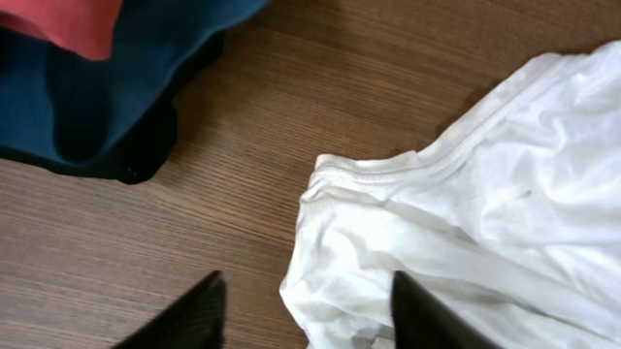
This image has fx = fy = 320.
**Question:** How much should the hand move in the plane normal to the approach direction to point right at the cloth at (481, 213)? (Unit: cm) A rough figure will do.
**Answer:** right: 13 centimeters, down: 5 centimeters

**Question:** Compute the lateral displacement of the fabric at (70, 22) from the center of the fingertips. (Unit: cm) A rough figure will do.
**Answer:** left: 7 centimeters

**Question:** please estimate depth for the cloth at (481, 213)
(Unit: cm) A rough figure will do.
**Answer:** approximately 23 centimeters

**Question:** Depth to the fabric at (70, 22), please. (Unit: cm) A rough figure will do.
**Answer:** approximately 10 centimeters

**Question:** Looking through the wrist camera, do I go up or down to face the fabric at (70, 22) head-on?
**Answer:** up

